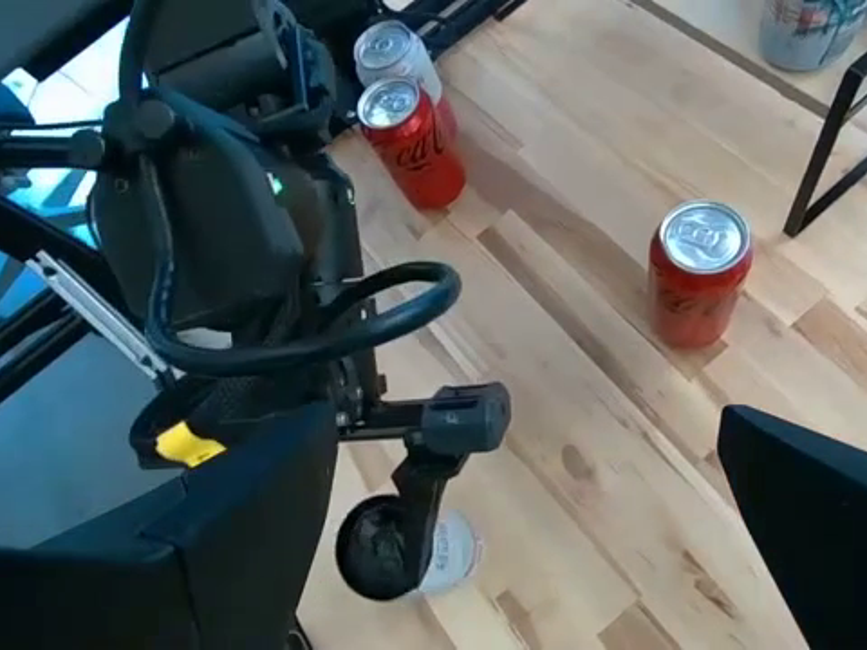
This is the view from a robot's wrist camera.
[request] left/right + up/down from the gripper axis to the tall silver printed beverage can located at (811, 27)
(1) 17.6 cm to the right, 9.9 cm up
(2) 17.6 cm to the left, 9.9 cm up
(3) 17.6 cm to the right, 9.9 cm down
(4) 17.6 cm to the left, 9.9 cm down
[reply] 1
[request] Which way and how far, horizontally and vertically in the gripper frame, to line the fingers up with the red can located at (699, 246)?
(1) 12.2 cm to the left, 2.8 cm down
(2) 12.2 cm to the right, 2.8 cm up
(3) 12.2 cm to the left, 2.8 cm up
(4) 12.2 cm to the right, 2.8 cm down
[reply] 4
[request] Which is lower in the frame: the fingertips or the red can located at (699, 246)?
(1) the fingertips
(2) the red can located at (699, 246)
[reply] 1
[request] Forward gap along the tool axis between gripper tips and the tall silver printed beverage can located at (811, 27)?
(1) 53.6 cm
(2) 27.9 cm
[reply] 2
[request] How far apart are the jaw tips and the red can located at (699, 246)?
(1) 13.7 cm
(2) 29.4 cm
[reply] 2
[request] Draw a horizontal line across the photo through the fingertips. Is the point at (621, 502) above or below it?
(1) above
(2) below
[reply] 2
